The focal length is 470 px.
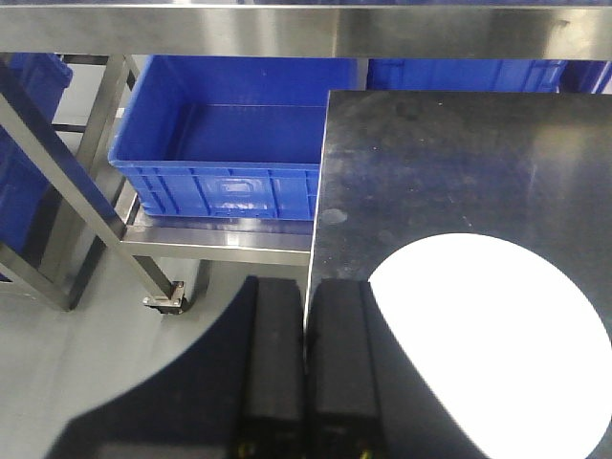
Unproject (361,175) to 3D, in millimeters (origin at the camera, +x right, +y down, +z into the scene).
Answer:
(67, -30, 465)

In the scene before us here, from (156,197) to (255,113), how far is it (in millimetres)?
306

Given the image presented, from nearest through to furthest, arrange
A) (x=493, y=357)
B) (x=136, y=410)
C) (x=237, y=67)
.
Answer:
(x=136, y=410) < (x=493, y=357) < (x=237, y=67)

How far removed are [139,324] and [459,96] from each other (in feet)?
3.581

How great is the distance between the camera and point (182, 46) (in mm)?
489

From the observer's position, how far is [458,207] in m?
0.434

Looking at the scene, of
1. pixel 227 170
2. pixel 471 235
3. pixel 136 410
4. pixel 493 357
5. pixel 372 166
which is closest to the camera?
pixel 136 410

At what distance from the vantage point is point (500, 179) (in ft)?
1.465

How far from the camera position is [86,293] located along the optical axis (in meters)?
1.374

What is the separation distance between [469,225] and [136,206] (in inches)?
28.50

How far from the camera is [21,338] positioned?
50.95 inches

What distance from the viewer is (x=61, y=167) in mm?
713

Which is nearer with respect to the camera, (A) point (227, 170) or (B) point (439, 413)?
(B) point (439, 413)

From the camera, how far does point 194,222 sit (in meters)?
0.935

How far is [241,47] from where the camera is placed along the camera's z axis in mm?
481

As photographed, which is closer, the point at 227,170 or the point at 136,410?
the point at 136,410

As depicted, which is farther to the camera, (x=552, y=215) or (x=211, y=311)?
(x=211, y=311)

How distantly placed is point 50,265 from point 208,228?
25.03 inches

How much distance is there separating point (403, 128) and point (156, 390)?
45.8 cm

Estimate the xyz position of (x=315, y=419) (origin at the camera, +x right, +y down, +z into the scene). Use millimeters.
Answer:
(3, 33, 72)

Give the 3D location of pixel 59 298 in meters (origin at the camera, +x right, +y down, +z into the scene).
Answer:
(-0.635, 0.255, 1.298)

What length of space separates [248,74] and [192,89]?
0.138m

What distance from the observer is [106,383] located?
1.229m
